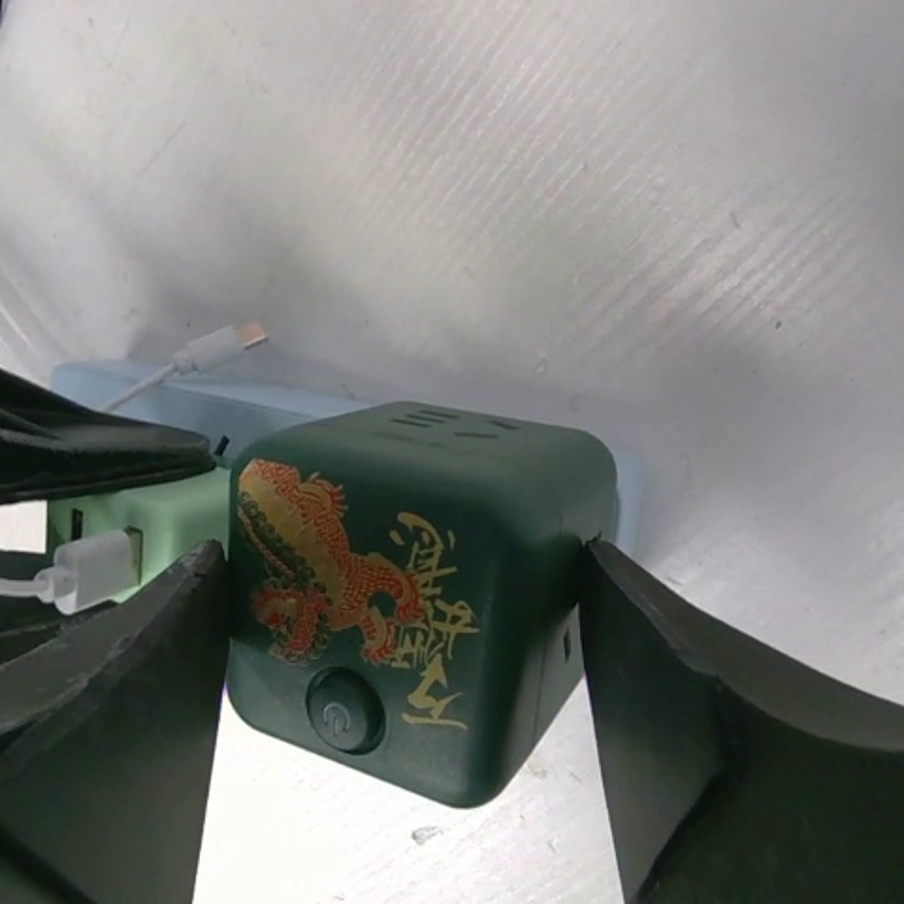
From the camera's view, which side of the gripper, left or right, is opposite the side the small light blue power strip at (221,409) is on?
Right
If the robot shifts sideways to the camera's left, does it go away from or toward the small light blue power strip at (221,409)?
Toward
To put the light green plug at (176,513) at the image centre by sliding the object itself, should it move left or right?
Right
